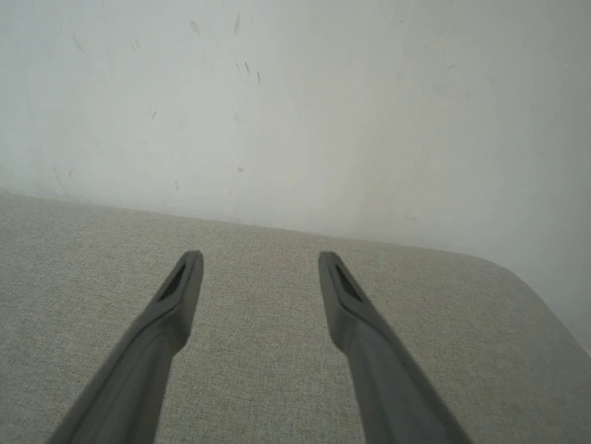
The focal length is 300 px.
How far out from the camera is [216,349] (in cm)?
24.6

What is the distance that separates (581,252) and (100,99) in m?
0.881

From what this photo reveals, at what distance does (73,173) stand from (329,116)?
0.511 metres

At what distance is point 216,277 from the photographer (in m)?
0.330

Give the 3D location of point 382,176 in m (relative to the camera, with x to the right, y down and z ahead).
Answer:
(0.143, -0.074, 0.526)

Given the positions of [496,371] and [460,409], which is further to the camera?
[496,371]

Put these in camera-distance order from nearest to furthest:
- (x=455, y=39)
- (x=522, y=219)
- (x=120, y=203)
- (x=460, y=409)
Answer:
(x=460, y=409), (x=455, y=39), (x=522, y=219), (x=120, y=203)

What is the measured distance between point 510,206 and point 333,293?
56.0 cm

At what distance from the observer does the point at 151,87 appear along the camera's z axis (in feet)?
1.594

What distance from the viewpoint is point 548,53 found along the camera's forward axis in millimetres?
428

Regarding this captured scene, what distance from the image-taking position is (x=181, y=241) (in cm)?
39.2

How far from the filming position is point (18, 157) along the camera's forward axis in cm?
56.8

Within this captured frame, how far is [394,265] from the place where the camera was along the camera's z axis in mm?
405

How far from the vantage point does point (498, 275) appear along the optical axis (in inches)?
16.41

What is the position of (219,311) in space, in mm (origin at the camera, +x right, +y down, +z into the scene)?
(-75, 87, 287)

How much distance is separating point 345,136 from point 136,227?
1.139 ft

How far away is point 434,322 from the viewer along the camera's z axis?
0.317m

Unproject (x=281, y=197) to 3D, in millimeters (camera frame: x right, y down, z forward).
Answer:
(-26, -46, 561)

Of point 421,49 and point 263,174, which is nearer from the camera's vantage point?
point 421,49

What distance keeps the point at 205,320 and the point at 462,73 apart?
0.462 m

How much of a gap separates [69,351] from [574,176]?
69.8 cm

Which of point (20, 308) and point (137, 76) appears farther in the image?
point (137, 76)

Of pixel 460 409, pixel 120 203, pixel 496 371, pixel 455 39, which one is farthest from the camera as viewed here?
pixel 120 203
